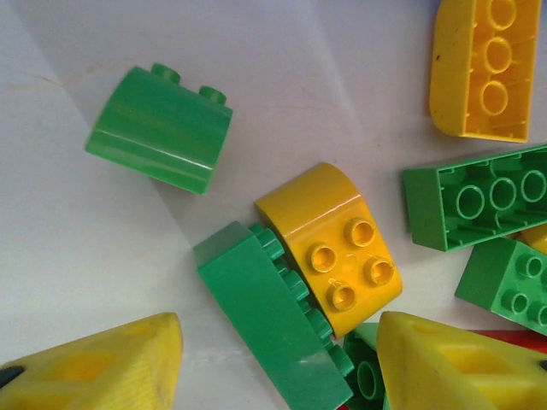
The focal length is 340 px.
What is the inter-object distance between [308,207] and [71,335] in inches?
3.59

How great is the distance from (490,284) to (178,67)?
0.150m

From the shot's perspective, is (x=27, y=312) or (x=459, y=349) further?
(x=27, y=312)

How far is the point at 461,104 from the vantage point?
122mm

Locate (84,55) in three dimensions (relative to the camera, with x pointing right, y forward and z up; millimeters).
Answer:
(-61, 108, 48)

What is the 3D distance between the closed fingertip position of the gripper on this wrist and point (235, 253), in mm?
25

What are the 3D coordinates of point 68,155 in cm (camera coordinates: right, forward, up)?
(-6.7, 10.9, 1.6)

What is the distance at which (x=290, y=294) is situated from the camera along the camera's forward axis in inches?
3.92

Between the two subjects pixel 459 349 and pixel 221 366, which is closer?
pixel 459 349

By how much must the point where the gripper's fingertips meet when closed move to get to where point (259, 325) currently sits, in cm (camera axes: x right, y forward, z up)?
(-0.6, 0.5, 0.0)

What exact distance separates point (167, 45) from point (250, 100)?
1.31 inches

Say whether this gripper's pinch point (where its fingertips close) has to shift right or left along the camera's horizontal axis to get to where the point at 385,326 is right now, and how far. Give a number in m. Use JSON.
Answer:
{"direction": "right", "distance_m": 0.027}

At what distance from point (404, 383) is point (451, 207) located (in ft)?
0.241

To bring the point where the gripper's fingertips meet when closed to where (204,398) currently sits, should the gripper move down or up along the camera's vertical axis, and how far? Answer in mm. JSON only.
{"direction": "down", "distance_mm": 39}

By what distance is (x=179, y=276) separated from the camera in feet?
0.396

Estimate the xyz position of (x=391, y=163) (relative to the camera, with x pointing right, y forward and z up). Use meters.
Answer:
(0.049, 0.140, 0.017)

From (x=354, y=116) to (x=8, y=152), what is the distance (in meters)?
0.120

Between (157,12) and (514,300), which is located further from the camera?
(514,300)

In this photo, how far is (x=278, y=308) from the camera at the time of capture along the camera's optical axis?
0.099 m

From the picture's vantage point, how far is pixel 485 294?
0.141m

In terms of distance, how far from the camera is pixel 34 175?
106mm

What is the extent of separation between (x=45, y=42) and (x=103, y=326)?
3.73 inches

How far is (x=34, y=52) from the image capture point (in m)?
0.104

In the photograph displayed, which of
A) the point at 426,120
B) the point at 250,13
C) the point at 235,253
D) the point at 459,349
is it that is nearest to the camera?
the point at 459,349

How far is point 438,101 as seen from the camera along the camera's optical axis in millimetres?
133

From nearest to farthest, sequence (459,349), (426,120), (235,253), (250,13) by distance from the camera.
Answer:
(459,349), (235,253), (250,13), (426,120)

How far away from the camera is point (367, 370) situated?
12.4 centimetres
